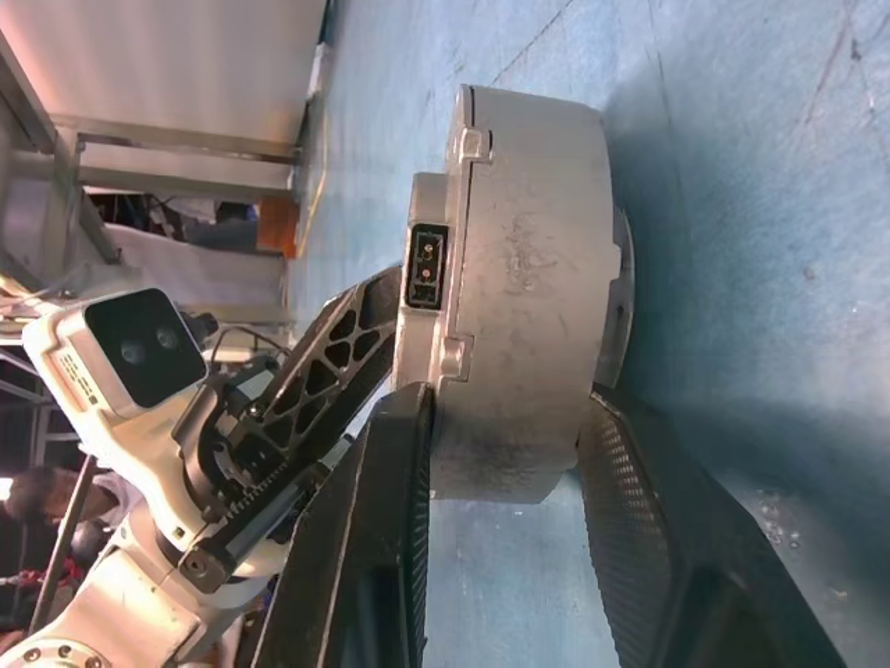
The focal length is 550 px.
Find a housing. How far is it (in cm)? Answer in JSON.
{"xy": [522, 279], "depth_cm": 8.9}
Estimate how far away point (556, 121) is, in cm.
10.0
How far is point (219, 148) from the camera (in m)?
0.980
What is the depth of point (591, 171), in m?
0.094
